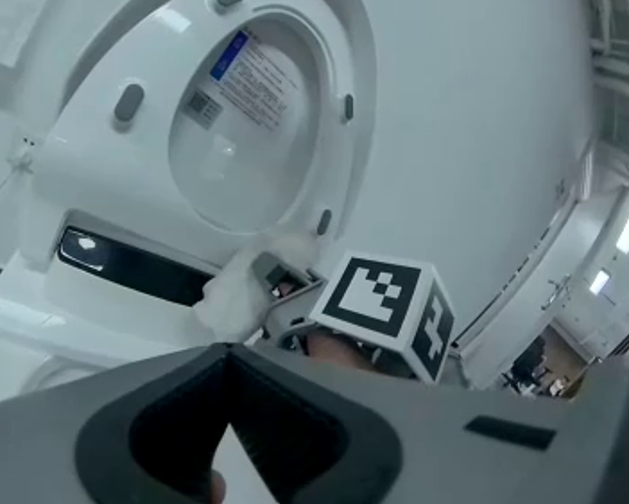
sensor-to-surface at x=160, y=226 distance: 25.4 cm
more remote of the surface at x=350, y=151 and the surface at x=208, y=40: the surface at x=350, y=151
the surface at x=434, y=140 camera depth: 81.9 cm
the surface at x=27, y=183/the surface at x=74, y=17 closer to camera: the surface at x=74, y=17
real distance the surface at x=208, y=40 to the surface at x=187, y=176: 17.8 cm
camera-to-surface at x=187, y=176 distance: 32.7 cm
